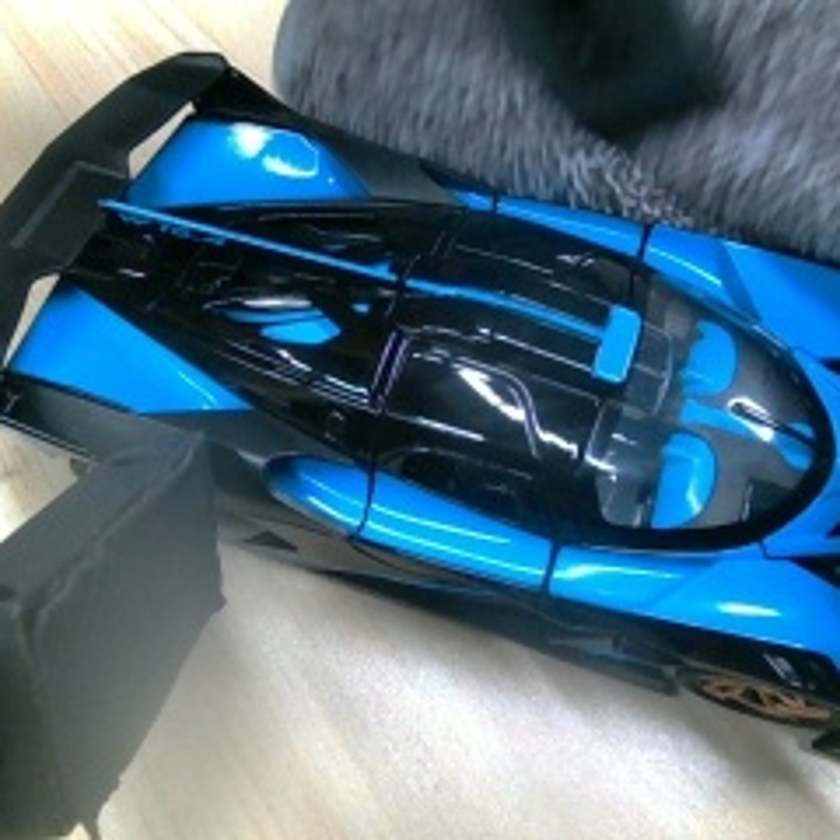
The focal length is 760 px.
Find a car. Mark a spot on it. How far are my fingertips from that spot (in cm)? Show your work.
Where the fingertips would meet: pixel (531, 463), depth ≈ 11.2 cm
Car: pixel (540, 407), depth ≈ 9.2 cm
Ahead = object depth − fingertip depth = 9.2 − 11.2 = -2.0 cm
Right of the fingertips ≈ 0.0 cm
Down from the fingertips ≈ -0.8 cm
Total distance = √(ahead² + right² + down²) = √((-2.0)² + 0.0² + (-0.8)²) = 2.2 cm
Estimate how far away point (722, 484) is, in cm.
9.5
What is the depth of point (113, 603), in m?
0.07
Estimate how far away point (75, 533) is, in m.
0.07
